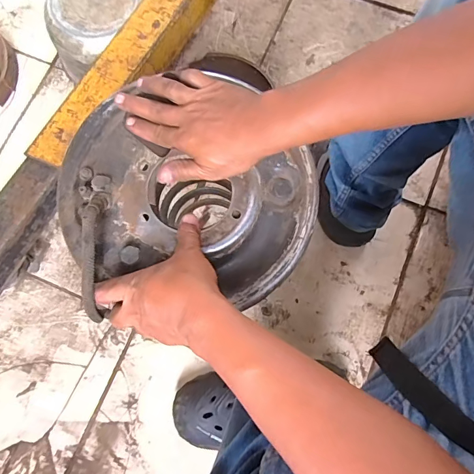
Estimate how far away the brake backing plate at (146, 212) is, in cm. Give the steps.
Edges: (56, 206), (317, 206)
Real span ≈ 27.3 cm
Span in the image = 317 - 56 = 261 px
Focal length ≈ 380 px
Distance from the camera = focal length · real span / span in the image = 380 · 27.3 / 261 = 39.7 cm
